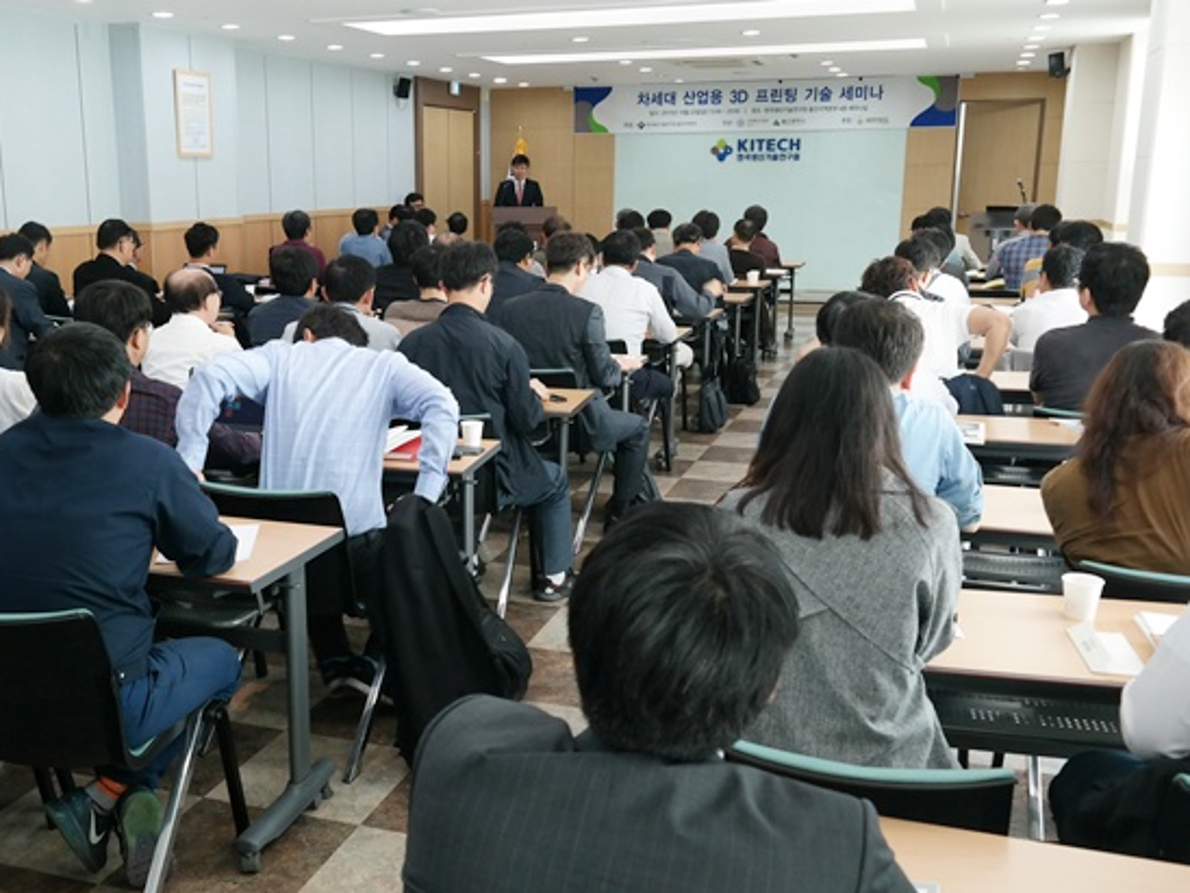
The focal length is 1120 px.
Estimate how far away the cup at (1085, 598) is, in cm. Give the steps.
Endpoints: (1082, 572), (1082, 623)
True size: about 9.9 cm
Apparent size = 623 - 572 = 51 px
Distance = focal length * true size / apparent size = 1120 * 9.9 / 51 = 217.4 cm
